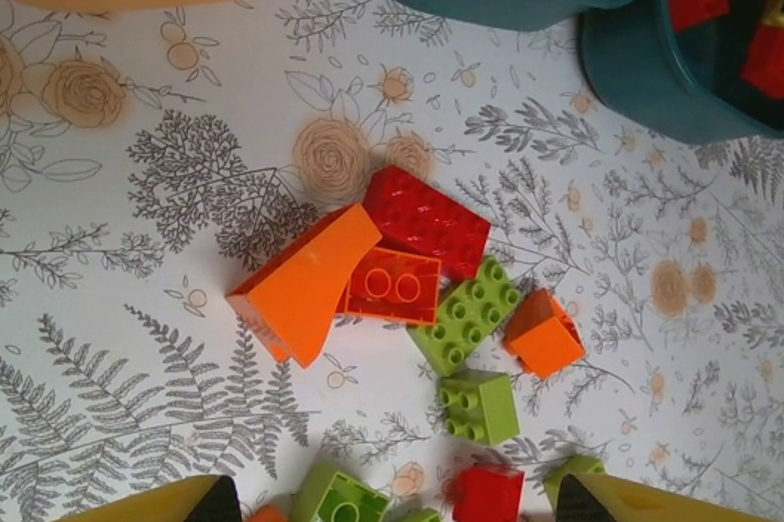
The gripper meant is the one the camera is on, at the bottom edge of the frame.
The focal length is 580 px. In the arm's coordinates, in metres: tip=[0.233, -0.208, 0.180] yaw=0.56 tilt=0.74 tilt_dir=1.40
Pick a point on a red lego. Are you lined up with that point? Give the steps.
Red lego: pixel (417, 218)
Where the gripper would land, going straight down: (183, 403)
Gap right in the picture: about 0.100 m
Gap up in the picture: about 0.081 m
Picture right, in the arm's axes = (cos(yaw), sin(yaw)) = (cos(0.56), sin(0.56)) = (0.847, 0.531)
Picture up, in the arm's axes = (-sin(yaw), cos(yaw)) = (-0.531, 0.847)
Move = gap right * picture right + gap up * picture up = 0.100 * (0.847, 0.531) + 0.081 * (-0.531, 0.847) = (0.042, 0.122) m
Target = tip + move = (0.233, -0.208) + (0.042, 0.122) = (0.275, -0.086) m
Length of the move = sqrt(0.042^2 + 0.122^2) = 0.129 m
Lined up (within 0.02 m)? 0.129 >= 0.02, so no
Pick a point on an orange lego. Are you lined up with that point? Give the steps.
Orange lego: pixel (288, 303)
Where the gripper would land, going straight down: (183, 403)
Gap right in the picture: about 0.032 m
Gap up in the picture: about 0.040 m
Picture right, in the arm's axes = (cos(yaw), sin(yaw)) = (cos(0.56), sin(0.56)) = (0.847, 0.531)
Picture up, in the arm's axes = (-sin(yaw), cos(yaw)) = (-0.531, 0.847)
Move = gap right * picture right + gap up * picture up = 0.032 * (0.847, 0.531) + 0.040 * (-0.531, 0.847) = (0.006, 0.051) m
Target = tip + move = (0.233, -0.208) + (0.006, 0.051) = (0.239, -0.157) m
Length of the move = sqrt(0.006^2 + 0.051^2) = 0.051 m
Lined up (within 0.02 m)? 0.051 >= 0.02, so no
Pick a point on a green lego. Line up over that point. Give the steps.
Green lego: pixel (338, 512)
Where the gripper would land, going straight down: (183, 403)
Gap right in the picture: about 0.064 m
Gap up in the picture: about -0.051 m
Picture right, in the arm's axes = (cos(yaw), sin(yaw)) = (cos(0.56), sin(0.56)) = (0.847, 0.531)
Picture up, in the arm's axes = (-sin(yaw), cos(yaw)) = (-0.531, 0.847)
Move = gap right * picture right + gap up * picture up = 0.064 * (0.847, 0.531) + (-0.051) * (-0.531, 0.847) = (0.081, -0.009) m
Target = tip + move = (0.233, -0.208) + (0.081, -0.009) = (0.314, -0.217) m
Length of the move = sqrt(0.081^2 + (-0.009)^2) = 0.081 m
Lined up before moving (within 0.02 m)? 0.081 >= 0.02, so no
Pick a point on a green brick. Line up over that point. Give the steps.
Green brick: pixel (473, 310)
Where the gripper would land, going straight down: (183, 403)
Gap right in the picture: about 0.141 m
Gap up in the picture: about 0.039 m
Picture right, in the arm's axes = (cos(yaw), sin(yaw)) = (cos(0.56), sin(0.56)) = (0.847, 0.531)
Picture up, in the arm's axes = (-sin(yaw), cos(yaw)) = (-0.531, 0.847)
Move = gap right * picture right + gap up * picture up = 0.141 * (0.847, 0.531) + 0.039 * (-0.531, 0.847) = (0.099, 0.108) m
Target = tip + move = (0.233, -0.208) + (0.099, 0.108) = (0.332, -0.100) m
Length of the move = sqrt(0.099^2 + 0.108^2) = 0.147 m
Lined up before moving (within 0.02 m)? 0.147 >= 0.02, so no
